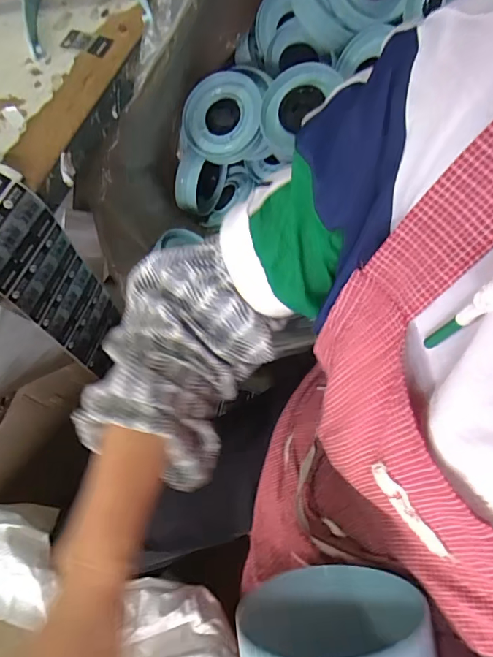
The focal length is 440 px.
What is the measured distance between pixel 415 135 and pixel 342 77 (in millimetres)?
570

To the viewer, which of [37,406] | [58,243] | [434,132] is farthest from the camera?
[37,406]

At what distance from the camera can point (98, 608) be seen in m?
0.240

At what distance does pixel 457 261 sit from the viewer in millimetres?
200

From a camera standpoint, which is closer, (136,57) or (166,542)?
(166,542)

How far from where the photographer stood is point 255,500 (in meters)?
0.489

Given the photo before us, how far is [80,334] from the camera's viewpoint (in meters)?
0.564

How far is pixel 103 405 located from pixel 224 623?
0.321 m

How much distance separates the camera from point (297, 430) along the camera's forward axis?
458 millimetres

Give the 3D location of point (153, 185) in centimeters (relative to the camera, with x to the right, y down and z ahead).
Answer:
(-15.8, -23.9, 75.2)

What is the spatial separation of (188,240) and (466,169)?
614 mm

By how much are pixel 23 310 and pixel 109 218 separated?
22.1cm

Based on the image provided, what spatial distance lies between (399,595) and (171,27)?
637 millimetres

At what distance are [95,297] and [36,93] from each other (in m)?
0.236

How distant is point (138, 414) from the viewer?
28.4 centimetres

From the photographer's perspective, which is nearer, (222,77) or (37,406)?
(222,77)

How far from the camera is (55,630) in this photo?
22.5 cm

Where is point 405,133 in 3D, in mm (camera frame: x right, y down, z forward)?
(70, -86, 200)

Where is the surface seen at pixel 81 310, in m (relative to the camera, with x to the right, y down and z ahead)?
(-0.207, -0.021, 0.553)

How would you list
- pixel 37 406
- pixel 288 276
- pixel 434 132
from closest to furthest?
pixel 434 132 → pixel 288 276 → pixel 37 406

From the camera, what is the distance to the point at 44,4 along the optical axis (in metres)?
0.577

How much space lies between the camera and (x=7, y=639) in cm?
45.7

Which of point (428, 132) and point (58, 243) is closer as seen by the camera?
point (428, 132)
